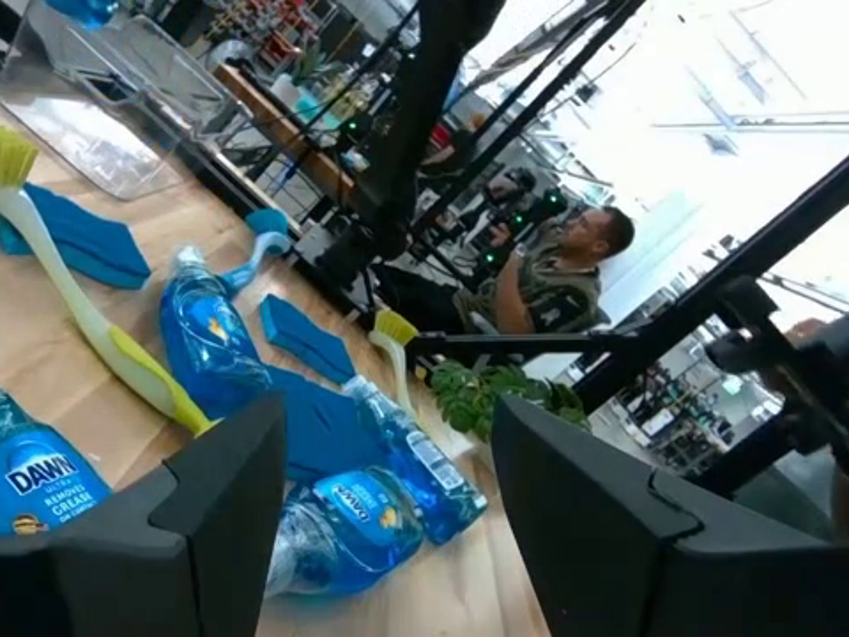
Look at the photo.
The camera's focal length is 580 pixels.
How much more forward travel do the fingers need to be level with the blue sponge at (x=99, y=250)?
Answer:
31.7 centimeters
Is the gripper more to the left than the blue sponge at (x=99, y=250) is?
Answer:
No
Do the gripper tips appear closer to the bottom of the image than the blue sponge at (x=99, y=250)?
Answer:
Yes
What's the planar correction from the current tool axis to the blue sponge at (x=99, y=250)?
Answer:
19.5 centimeters left / 3.6 centimeters down
